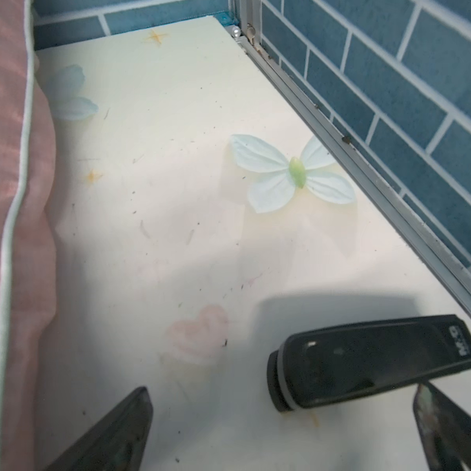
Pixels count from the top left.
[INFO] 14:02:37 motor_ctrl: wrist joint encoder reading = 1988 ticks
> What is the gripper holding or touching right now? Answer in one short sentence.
The gripper doesn't appear to be holding anything.
> To center the gripper on the black stapler located at (372, 358), go left or right?
Right, no doubt.
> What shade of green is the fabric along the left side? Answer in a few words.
It's pink, not green.
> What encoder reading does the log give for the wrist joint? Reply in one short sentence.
The wrist joint encoder reading is 1988 ticks.
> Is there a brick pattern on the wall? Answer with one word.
Yes
> Please estimate how far the black stapler located at (372, 358) lies ahead of the gripper tips along its pointing axis.
0.021 m or so.
